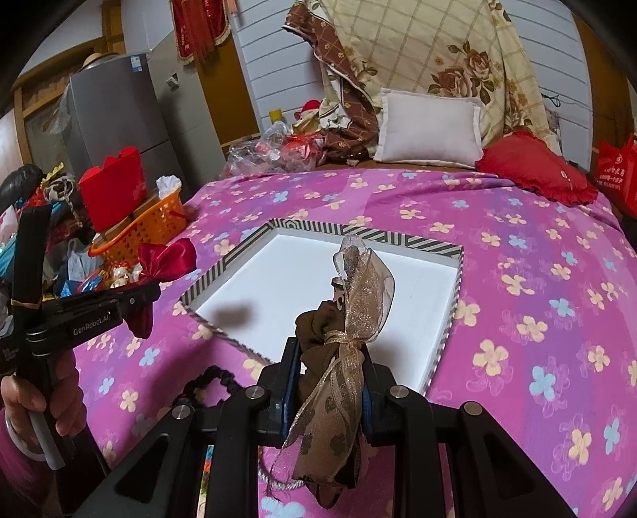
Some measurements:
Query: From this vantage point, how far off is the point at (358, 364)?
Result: roughly 9.3 cm
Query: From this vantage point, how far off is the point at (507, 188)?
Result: roughly 44.8 cm
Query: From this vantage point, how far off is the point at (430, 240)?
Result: roughly 29.1 cm
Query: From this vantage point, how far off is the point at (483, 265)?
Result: roughly 28.7 cm
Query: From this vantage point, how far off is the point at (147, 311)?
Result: roughly 18.6 cm
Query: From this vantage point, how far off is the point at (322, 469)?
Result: roughly 6.4 cm
